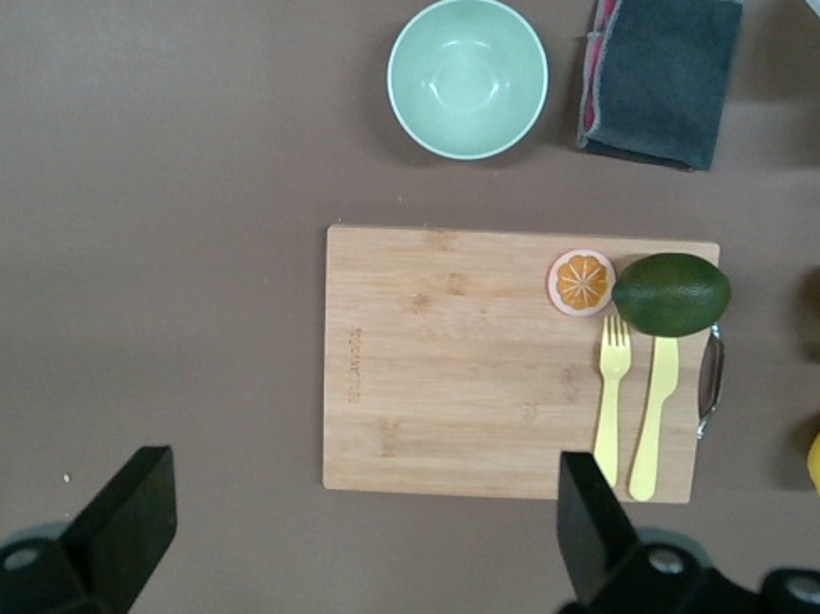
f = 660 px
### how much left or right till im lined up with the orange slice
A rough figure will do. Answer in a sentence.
To be in line with the orange slice, the fingertips should slide 6 in to the right.

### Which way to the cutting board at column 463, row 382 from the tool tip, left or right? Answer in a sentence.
From the hand's current position, the cutting board at column 463, row 382 is to the right.

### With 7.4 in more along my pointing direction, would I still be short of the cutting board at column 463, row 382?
Yes

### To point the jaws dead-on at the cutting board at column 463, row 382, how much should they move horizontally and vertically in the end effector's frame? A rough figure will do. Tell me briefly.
You'd move 2 in to the right and 5 in down.

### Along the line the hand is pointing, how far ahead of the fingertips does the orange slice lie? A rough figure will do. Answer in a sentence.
Looking down the gripper's axis, the fingertips are behind the orange slice by 15 in.

